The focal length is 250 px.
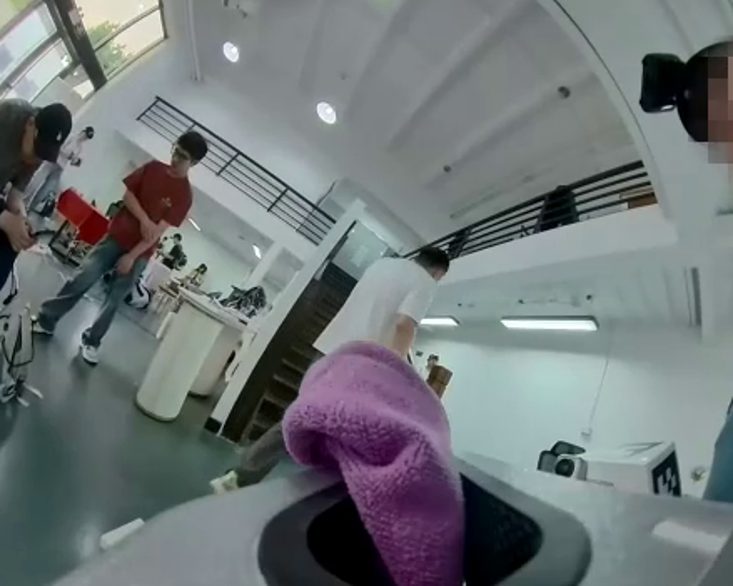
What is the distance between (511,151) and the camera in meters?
4.476

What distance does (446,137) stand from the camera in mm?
5214

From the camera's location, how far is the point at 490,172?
5.242 metres

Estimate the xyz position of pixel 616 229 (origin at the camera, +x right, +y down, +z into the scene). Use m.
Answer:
(1.778, -0.551, 1.287)

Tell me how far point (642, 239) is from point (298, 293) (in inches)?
95.34

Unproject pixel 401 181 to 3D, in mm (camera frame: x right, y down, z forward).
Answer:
(863, -3064, 6683)

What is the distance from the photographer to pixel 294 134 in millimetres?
6195

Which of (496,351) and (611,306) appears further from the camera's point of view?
(496,351)

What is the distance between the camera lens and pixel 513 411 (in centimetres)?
244.6

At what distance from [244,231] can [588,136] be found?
297.43 inches

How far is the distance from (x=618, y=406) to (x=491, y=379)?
1.706m

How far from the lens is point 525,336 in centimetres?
296.6

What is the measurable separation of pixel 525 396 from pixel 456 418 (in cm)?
110.0

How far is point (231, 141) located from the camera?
19.019ft

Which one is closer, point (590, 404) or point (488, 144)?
point (590, 404)

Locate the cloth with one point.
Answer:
(386, 468)

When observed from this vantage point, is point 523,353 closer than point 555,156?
Yes

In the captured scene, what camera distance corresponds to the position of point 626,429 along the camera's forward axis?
1.255 meters
